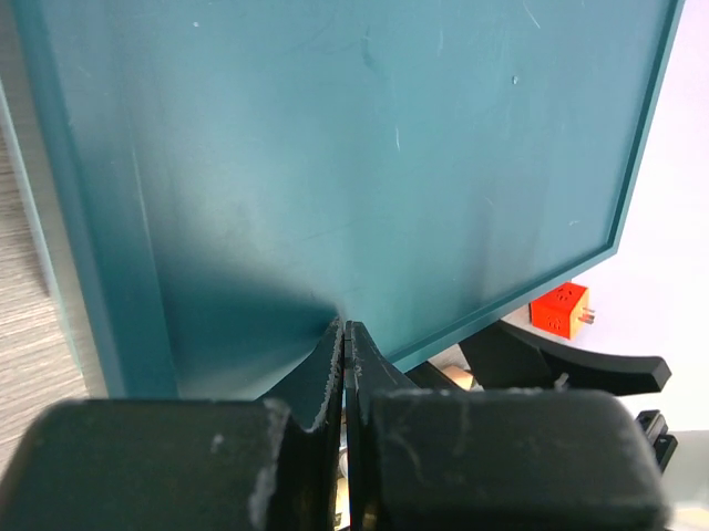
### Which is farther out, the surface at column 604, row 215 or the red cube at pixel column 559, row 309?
the red cube at pixel column 559, row 309

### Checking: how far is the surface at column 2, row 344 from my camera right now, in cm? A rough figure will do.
approx. 23 cm

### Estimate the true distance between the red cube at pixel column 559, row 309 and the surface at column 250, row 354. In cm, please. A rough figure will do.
approx. 56 cm

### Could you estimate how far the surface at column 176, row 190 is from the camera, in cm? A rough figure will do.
approx. 10 cm

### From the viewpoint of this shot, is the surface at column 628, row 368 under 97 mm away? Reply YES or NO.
NO

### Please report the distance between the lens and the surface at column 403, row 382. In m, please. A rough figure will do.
approx. 0.09 m

